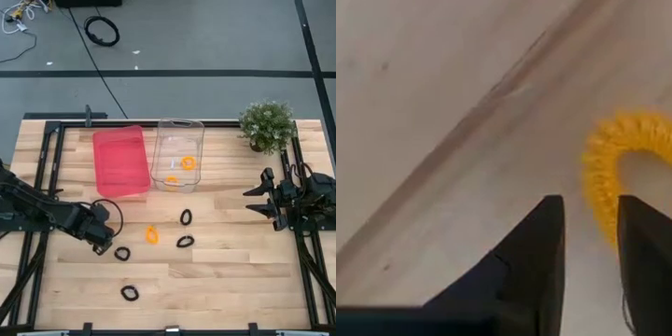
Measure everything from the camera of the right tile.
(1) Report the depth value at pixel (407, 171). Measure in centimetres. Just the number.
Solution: 12.9
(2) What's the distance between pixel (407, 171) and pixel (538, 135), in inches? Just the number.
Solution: 1.5
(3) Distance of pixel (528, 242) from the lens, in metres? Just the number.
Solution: 0.080
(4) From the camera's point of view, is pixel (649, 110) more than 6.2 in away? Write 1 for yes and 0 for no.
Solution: 0
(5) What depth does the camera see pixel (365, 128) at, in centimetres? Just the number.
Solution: 12.7
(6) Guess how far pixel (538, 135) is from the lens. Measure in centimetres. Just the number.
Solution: 12.0
